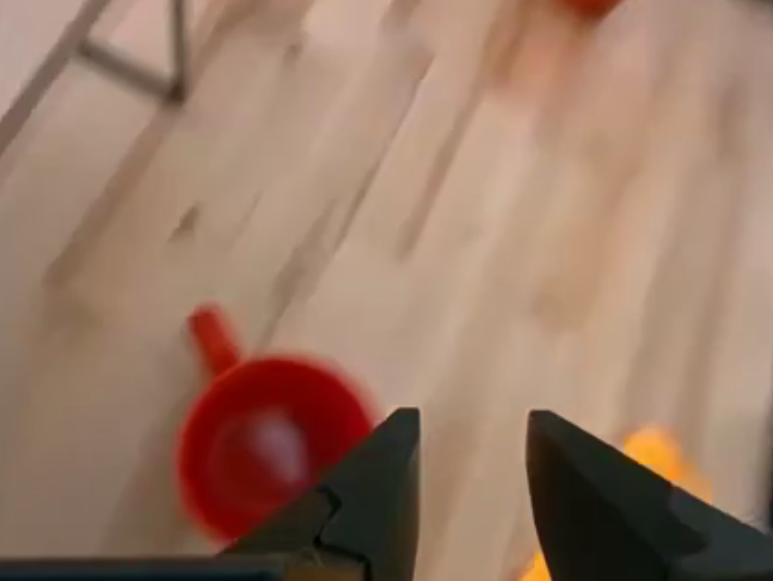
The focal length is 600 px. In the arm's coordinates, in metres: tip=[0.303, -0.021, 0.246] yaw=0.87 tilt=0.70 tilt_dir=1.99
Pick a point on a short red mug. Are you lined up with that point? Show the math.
Short red mug: pixel (278, 419)
Where the gripper would land if lowered vertically: (288, 476)
Offset right in the image ≈ -0.010 m
Offset up in the image ≈ 0.029 m
Image right, in the arm's axes = (cos(yaw), sin(yaw)) = (cos(0.87), sin(0.87)) = (0.645, 0.764)
Image up, in the arm's axes = (-sin(yaw), cos(yaw)) = (-0.764, 0.645)
Move = offset right * image right + offset up * image up = -0.010 * (0.645, 0.764) + 0.029 * (-0.764, 0.645) = (-0.029, 0.011) m
New position = tip + move = (0.303, -0.021) + (-0.029, 0.011) = (0.274, -0.010) m
Length of the move = sqrt((-0.029)^2 + 0.011^2) = 0.031 m
Lined up (within 0.02 m)? 0.031 >= 0.02, so no
